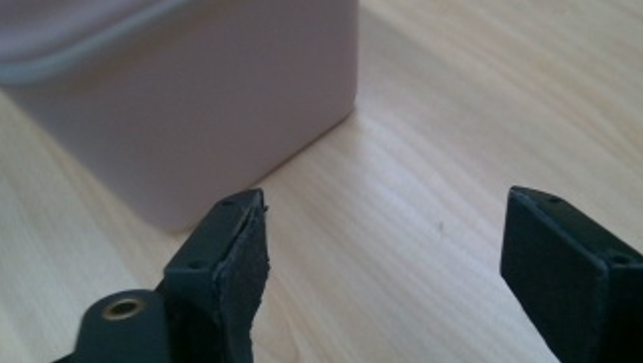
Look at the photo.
For the surface at (x=140, y=32) and the surface at (x=314, y=212), which is farther from the camera? Answer: The farther one is the surface at (x=314, y=212).
Find the depth of the surface at (x=484, y=260). Answer: I'd say 22.4 centimeters.
Which is closer to the camera if you compare the surface at (x=58, y=174) and the surface at (x=62, y=124)? Answer: the surface at (x=62, y=124)
